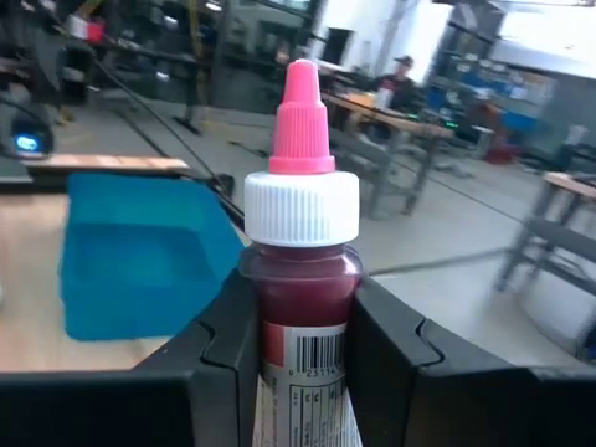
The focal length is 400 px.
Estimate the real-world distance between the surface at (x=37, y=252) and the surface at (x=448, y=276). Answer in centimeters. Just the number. 276
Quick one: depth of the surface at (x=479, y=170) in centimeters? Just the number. 554
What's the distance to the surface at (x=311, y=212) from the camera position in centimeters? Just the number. 9
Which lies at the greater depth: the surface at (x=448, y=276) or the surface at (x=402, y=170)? surface at (x=402, y=170)
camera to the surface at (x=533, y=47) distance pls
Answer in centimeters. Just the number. 511
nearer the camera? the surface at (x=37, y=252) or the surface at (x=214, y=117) surface at (x=37, y=252)
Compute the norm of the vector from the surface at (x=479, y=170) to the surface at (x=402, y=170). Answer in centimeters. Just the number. 214
